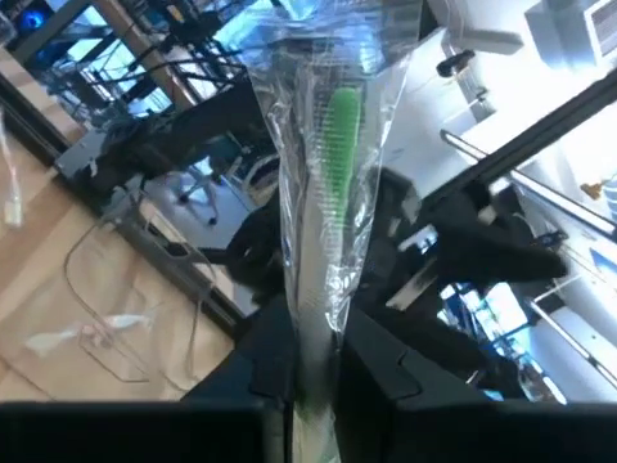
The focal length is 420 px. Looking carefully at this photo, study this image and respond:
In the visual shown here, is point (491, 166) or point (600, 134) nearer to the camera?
point (491, 166)

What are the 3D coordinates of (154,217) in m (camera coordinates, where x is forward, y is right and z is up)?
(0.675, -0.256, 0.022)

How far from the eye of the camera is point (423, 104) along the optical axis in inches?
168.92

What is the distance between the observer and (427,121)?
14.092 ft

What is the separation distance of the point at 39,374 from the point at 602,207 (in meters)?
3.246

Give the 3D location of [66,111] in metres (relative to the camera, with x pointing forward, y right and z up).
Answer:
(0.691, -0.422, 0.209)

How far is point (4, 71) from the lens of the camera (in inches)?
22.97

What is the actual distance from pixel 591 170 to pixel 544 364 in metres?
2.330

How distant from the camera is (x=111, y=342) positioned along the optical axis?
46.7 centimetres

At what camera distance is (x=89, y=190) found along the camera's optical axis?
58.1 cm

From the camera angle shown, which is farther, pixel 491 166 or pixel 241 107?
pixel 491 166

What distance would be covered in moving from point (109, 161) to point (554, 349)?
5069 mm

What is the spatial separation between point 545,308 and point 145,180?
5.051 meters

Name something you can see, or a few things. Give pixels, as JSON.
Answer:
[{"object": "wrapped green toothbrush", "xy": [339, 127]}]

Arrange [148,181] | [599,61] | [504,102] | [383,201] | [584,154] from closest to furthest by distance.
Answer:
[383,201], [148,181], [599,61], [584,154], [504,102]

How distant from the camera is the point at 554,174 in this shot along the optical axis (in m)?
3.535

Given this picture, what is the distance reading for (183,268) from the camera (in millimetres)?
680

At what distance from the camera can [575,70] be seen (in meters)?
2.761
